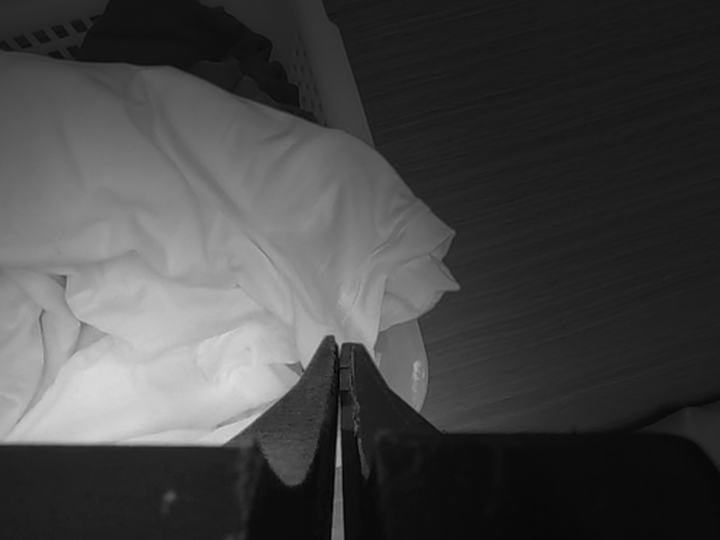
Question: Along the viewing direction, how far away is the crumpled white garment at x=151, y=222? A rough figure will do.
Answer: It's roughly 218 millimeters from the lens.

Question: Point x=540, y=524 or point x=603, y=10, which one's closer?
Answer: Going with point x=540, y=524.

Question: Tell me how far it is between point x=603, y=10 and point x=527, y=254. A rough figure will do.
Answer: Around 182 millimeters.

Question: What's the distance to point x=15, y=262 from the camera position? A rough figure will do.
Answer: I'd estimate 206 millimeters.

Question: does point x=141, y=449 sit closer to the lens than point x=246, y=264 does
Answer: Yes.

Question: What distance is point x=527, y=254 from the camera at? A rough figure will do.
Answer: 362 millimeters or so.

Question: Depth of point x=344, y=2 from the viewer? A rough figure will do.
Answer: 400 millimeters or so.

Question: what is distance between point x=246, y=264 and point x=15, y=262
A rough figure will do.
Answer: Roughly 86 millimeters in a straight line.

